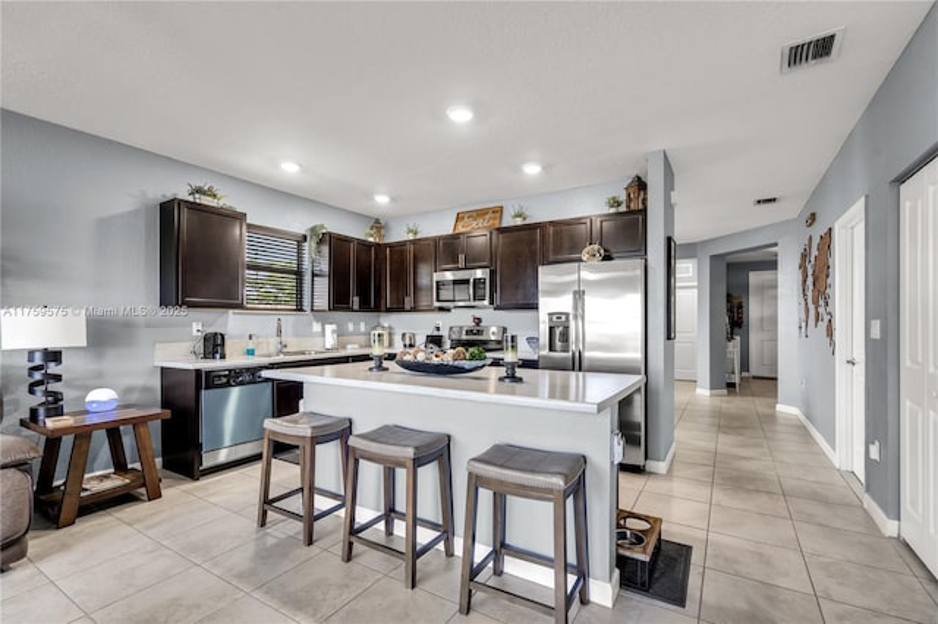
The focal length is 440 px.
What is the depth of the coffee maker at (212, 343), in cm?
399.8
